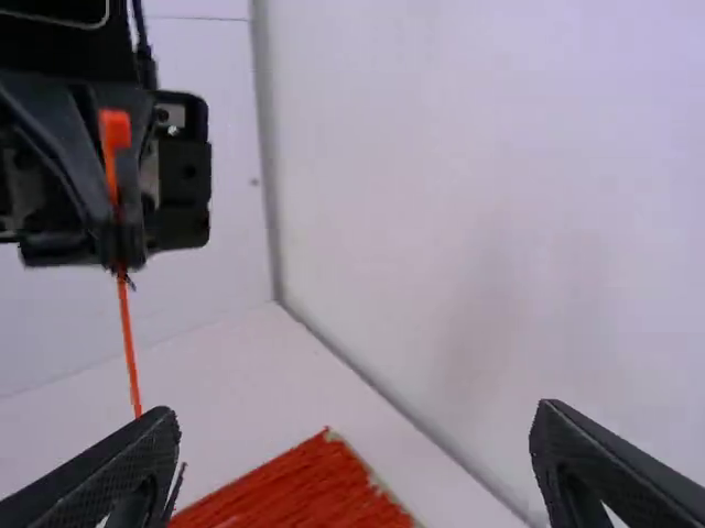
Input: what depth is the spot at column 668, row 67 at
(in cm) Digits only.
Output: 34.9
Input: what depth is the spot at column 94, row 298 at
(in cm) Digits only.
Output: 79.6
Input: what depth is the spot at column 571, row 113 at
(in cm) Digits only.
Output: 41.9
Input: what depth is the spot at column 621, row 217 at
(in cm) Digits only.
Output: 41.0
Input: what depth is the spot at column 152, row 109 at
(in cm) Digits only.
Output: 15.1
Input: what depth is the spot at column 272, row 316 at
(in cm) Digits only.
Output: 101.6
